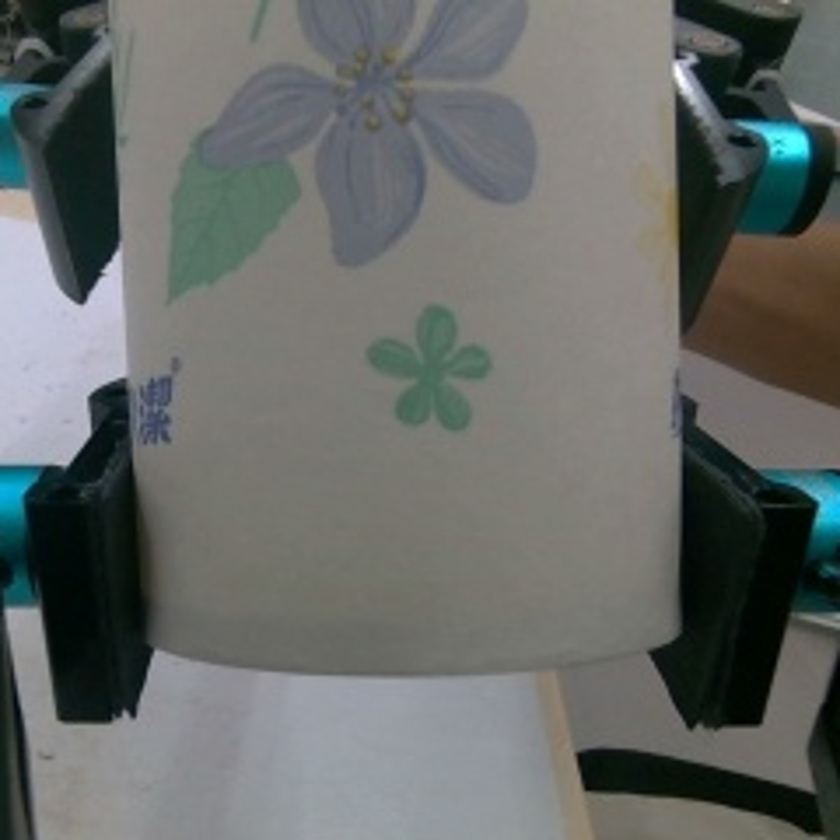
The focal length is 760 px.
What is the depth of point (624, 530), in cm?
6.1
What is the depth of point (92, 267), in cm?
11.8
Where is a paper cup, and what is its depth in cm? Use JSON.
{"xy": [397, 330], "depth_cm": 5.6}
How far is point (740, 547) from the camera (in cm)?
6.3
